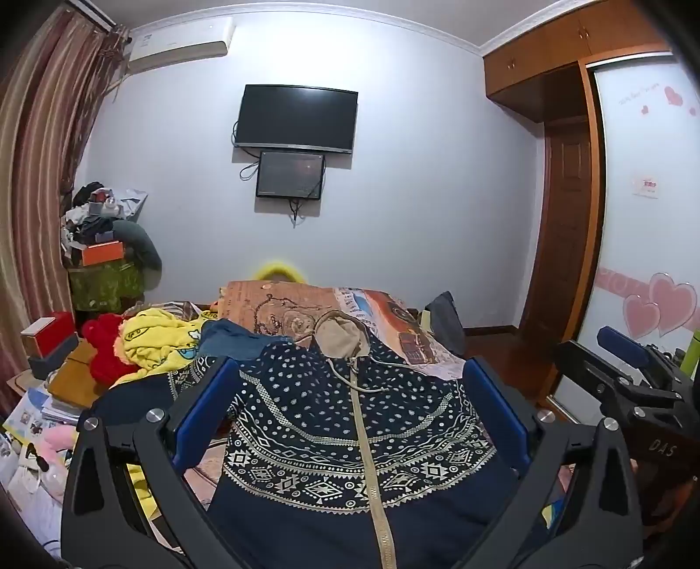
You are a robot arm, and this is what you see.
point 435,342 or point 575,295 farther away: point 575,295
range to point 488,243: 1.95 metres
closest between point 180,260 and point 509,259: point 180,260
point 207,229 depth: 1.53 metres
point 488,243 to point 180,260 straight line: 2.31 metres
